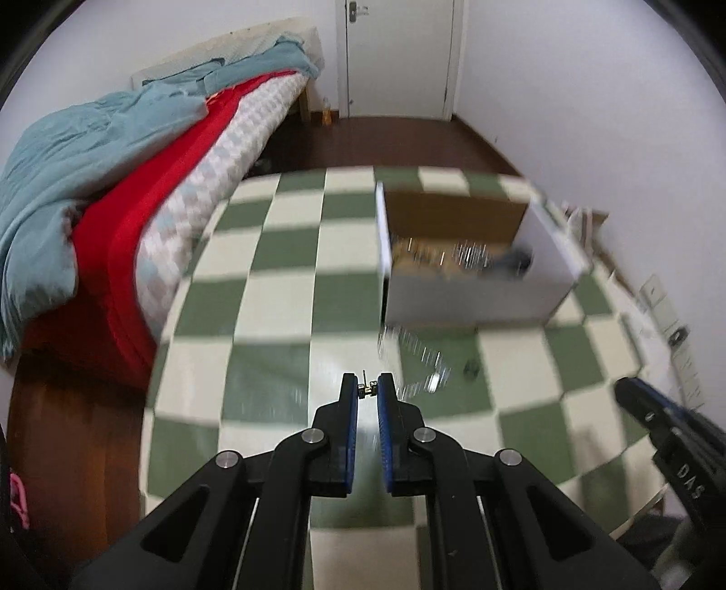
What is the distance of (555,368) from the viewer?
0.224 m

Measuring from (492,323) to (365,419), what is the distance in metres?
0.151

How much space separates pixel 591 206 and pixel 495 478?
47.16 inches

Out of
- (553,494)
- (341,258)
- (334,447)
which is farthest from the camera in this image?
(341,258)

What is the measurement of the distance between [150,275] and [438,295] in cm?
35.9

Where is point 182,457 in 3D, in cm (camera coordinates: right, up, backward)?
(-15.5, -12.7, -17.3)

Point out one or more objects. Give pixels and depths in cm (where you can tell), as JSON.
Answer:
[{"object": "white box", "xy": [472, 291], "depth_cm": 20.9}, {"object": "tiny gold earring", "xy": [366, 387]}, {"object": "silver chain", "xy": [418, 359]}, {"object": "green-and-cream checkered cloth", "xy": [282, 318], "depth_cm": 25.7}]

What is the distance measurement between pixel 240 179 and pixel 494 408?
0.609 meters

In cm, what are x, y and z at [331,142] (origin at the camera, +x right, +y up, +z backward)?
(-21.4, 105.6, -154.1)

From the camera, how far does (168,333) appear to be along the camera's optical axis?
0.796 ft

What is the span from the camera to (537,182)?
3.594ft

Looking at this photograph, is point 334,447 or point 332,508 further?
point 332,508

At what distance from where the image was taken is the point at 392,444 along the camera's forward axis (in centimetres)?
7.0

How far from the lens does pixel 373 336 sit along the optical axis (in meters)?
0.246

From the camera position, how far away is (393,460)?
65 millimetres

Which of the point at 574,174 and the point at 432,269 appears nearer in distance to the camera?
the point at 432,269

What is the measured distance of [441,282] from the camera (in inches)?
7.91

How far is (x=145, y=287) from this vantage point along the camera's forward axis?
29.2 cm
